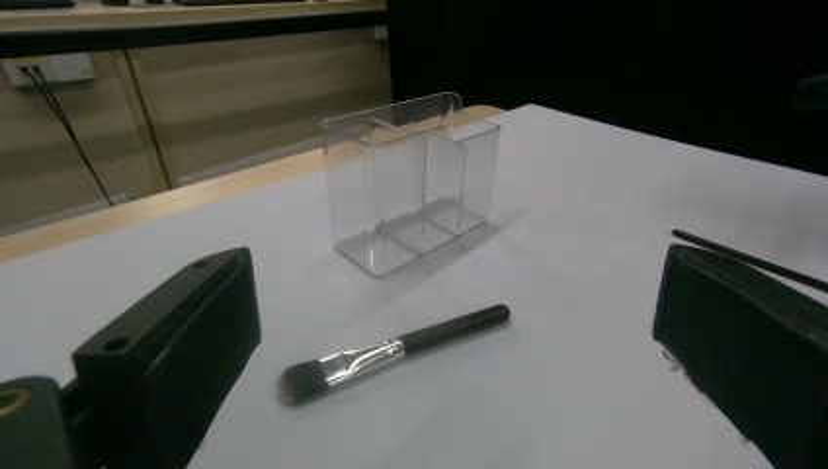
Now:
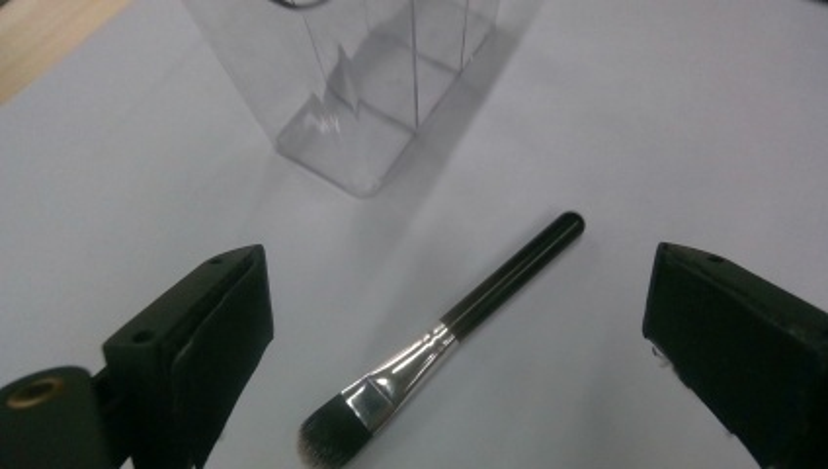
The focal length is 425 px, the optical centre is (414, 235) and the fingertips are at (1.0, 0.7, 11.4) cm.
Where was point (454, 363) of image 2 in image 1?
[400, 364]
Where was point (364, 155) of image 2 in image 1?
[384, 258]
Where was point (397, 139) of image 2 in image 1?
[408, 256]
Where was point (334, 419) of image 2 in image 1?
[309, 366]
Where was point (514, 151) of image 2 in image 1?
[479, 275]
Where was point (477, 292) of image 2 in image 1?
[426, 329]
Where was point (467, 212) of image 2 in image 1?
[438, 297]
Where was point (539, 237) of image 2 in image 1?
[477, 312]
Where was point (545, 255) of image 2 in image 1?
[478, 320]
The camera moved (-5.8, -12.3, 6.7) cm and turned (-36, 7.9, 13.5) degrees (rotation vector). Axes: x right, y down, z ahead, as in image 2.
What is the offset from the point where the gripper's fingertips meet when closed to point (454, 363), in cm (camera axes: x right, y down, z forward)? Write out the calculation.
Same point in image 1: (400, 364)
Lens distortion: small
Corrected for the turn = (400, 364) rotated by (36, -7.9, -13.5) degrees = (337, 97)
Disparity in y = 97 - 363 = -266 px
Pixels from centre = 97 - 235 = -138 px
Depth = (focal length * move down - pixels from centre * move ahead) / disparity = (425 * (-12.3) - (-138) * 6.7) / (-266) = (-5227.5 - (-924.6)) / (-266) = -4302.9 / (-266) = 16.2 cm
Right of the camera = (x - centre x) * depth / focal length = (454 - 414) * 16.2 / 425 = 1.5 cm
Down from the camera = (y - centre y) * depth / focal length = (363 - 235) * 16.2 / 425 = 4.9 cm
Offset = (right, down, depth) - fingertips = (1.5, 4.9, 16.2) - (1.0, 0.7, 11.4) = (0.5, 4.2, 4.8) cm
Between the fingers? no
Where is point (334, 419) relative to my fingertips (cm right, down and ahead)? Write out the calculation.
Same point in image 1: (309, 366)
Lens distortion: small
Corrected for the turn = (309, 366) rotated by (36, -7.9, -13.5) degrees = (247, 122)
Disparity in y = 122 - 419 = -297 px
Pixels from centre = 122 - 235 = -113 px
Depth = (focal length * move down - pixels from centre * move ahead) / disparity = (425 * (-12.3) - (-113) * 6.7) / (-297) = (-5227.5 - (-757.1)) / (-297) = -4470.4 / (-297) = 15.1 cm
Right of the camera = (x - centre x) * depth / focal length = (334 - 414) * 15.1 / 425 = -2.8 cm
Down from the camera = (y - centre y) * depth / focal length = (419 - 235) * 15.1 / 425 = 6.5 cm
Offset = (right, down, depth) - fingertips = (-2.8, 6.5, 15.1) - (1.0, 0.7, 11.4) = (-3.8, 5.8, 3.7) cm
Between the fingers? no
